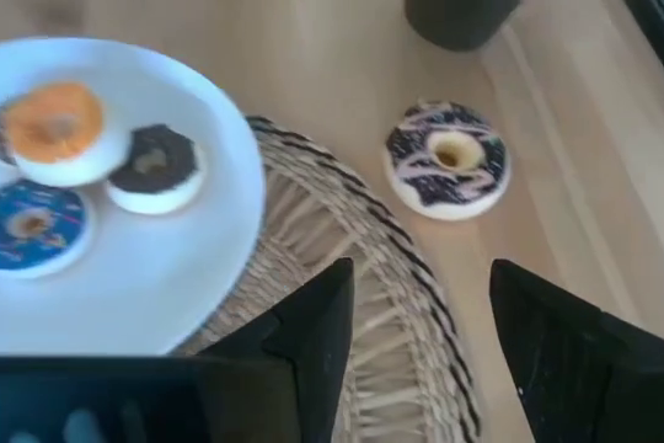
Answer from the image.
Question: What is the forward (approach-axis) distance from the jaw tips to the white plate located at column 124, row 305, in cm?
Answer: 7.3 cm

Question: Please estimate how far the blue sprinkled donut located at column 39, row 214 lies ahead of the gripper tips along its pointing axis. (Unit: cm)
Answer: 7.9 cm

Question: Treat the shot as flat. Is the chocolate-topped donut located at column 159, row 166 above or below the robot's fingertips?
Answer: above

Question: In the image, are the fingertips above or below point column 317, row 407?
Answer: above

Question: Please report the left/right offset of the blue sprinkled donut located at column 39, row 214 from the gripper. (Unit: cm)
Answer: left 17.1 cm

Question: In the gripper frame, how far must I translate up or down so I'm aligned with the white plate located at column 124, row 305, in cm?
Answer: down 5.1 cm

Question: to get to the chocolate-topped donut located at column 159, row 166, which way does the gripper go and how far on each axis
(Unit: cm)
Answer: left 12.6 cm / up 1.0 cm / forward 10.7 cm

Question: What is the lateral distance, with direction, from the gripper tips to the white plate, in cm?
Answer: left 13.8 cm

